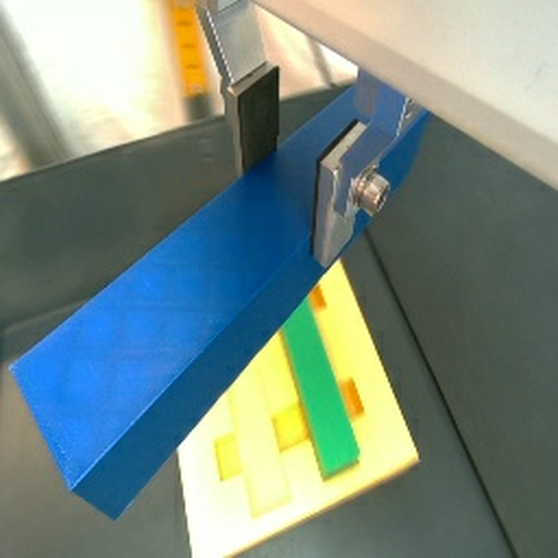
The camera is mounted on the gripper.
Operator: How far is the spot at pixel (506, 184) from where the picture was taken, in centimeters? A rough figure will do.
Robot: Approx. 38 cm.
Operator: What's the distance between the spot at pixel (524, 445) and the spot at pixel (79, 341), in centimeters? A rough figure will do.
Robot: Approx. 41 cm.
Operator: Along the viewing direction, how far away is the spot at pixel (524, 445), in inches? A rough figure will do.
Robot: Approx. 14 in.
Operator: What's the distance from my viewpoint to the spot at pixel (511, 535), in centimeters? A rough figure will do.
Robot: Approx. 35 cm.
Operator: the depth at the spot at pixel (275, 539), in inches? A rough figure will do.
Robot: Approx. 14 in.
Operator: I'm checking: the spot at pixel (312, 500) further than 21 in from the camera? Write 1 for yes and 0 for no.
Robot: 0
